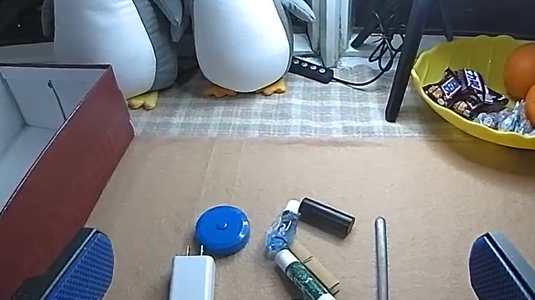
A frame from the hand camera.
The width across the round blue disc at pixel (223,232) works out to five centimetres.
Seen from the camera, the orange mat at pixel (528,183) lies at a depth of forty-one centimetres.
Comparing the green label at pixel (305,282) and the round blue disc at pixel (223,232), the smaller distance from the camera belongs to the green label.
